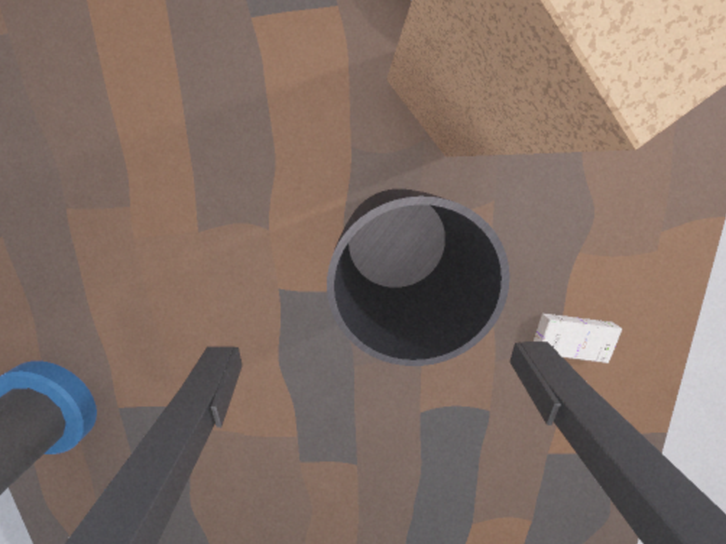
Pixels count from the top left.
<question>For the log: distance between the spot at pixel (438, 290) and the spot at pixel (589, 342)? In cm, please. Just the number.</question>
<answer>13</answer>
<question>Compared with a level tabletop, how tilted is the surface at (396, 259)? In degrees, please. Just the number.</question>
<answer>0</answer>
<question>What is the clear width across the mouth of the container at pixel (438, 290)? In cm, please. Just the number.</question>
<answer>8</answer>
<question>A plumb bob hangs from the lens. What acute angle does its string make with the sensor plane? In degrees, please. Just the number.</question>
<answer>73</answer>
